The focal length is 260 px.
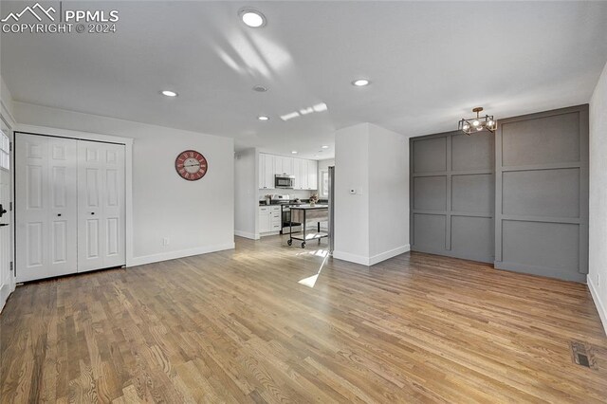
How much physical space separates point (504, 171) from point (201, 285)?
4762 millimetres

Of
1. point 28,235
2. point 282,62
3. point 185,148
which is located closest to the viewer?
point 282,62

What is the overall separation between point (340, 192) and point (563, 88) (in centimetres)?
303

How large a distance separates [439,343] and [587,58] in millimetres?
2715

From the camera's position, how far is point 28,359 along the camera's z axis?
1.87 metres

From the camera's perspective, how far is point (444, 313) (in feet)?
8.60

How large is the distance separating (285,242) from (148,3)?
17.4 ft

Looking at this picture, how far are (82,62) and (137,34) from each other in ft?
2.77

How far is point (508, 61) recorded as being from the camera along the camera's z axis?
2.30m

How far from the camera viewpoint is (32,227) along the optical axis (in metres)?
3.46

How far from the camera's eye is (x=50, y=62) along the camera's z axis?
7.68ft

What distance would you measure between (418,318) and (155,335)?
2.37m

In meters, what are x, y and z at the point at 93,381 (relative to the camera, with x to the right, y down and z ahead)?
(-1.32, 1.13, 1.66)

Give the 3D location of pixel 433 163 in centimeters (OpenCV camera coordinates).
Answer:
(253, -74, 511)

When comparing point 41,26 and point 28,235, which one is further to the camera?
point 28,235

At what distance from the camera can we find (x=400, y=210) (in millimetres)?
5125

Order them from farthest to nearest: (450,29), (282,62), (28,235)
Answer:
(28,235) > (282,62) > (450,29)

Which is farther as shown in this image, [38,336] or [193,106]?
[193,106]

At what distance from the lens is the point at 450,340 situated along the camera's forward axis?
6.97 ft

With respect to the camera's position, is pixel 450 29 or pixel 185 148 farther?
pixel 185 148

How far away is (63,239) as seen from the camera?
3686 mm

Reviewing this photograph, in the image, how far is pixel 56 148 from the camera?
3637mm

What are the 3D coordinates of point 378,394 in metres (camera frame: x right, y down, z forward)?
(0.44, 1.13, 1.55)
